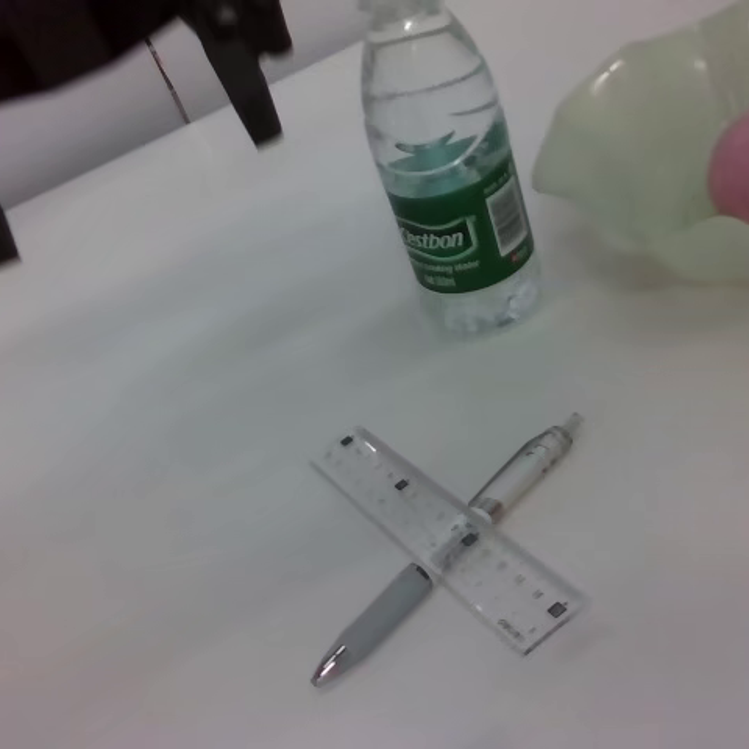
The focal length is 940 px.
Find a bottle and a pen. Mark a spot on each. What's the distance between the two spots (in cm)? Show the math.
Bottle: at (454, 205), depth ≈ 40.8 cm
Pen: at (532, 470), depth ≈ 37.0 cm
Difference across the image ≈ 11.4 cm
Depth difference = 40.8 - 37.0 = 3.8 cm
Straight-line distance = √(difference across the image² + depth difference²) = √(11.4² + 3.8²) = 12.0 cm
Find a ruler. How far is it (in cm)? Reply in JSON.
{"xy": [447, 539], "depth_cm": 36.1}
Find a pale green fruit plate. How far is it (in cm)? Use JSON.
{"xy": [626, 156], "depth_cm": 49.3}
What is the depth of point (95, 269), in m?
0.65
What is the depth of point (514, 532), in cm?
35.8
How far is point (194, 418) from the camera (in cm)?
48.1
